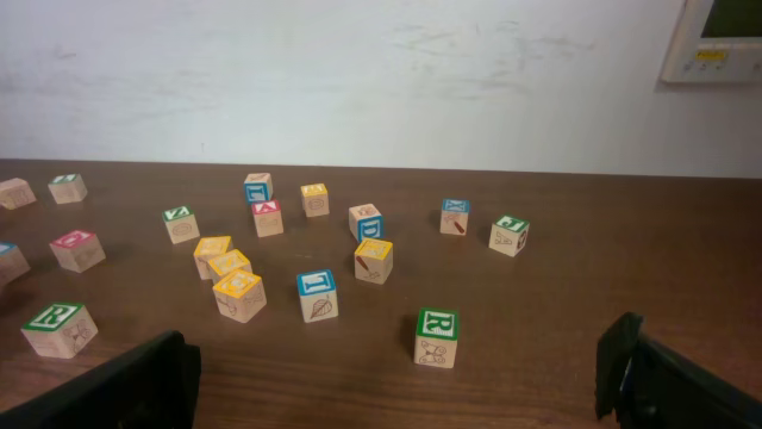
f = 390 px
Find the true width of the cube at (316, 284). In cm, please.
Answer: 3.0 cm
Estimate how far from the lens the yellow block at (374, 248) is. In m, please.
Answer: 0.381 m
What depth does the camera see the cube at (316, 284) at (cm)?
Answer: 33.4 cm
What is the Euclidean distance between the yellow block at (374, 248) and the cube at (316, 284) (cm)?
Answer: 7.4 cm
